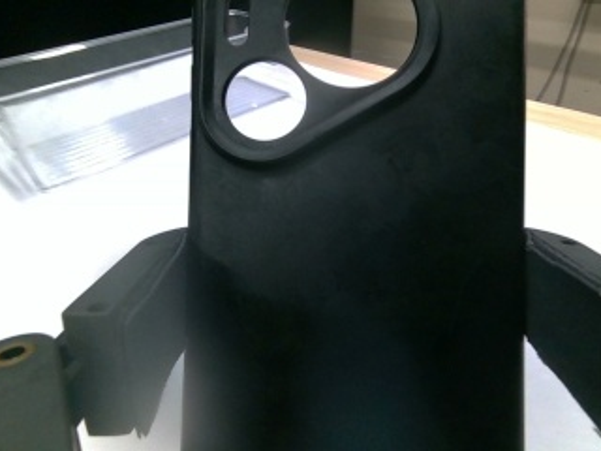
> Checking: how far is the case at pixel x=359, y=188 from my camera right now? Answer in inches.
Roughly 3.0 in
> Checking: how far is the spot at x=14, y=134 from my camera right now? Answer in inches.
Roughly 11.3 in
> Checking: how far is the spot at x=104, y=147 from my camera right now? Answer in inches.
Roughly 12.9 in
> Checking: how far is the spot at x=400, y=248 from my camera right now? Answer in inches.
Roughly 3.0 in
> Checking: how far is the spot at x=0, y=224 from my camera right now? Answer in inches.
Roughly 11.3 in
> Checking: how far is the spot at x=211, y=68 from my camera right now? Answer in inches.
Roughly 3.0 in
